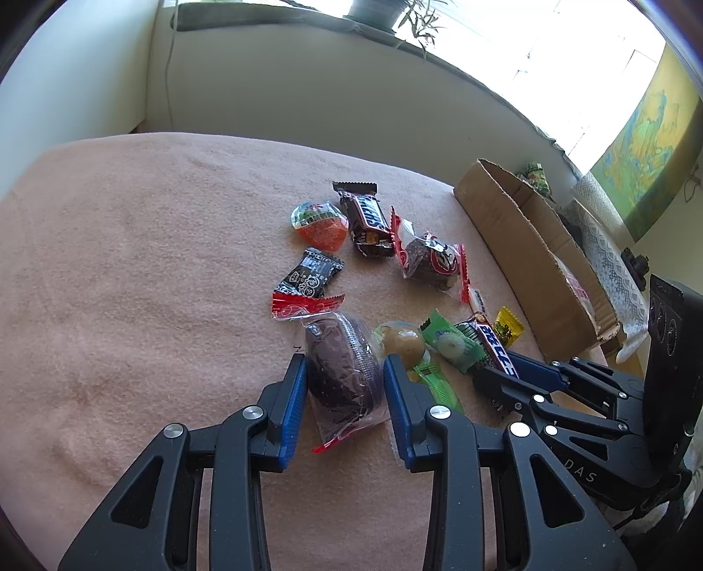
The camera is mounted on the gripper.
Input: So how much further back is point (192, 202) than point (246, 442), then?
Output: Around 11.1 centimeters.
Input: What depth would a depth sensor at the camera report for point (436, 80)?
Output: Around 50.7 centimeters.
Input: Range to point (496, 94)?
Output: Around 52.9 centimeters.
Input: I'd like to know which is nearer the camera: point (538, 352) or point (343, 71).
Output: Point (538, 352).
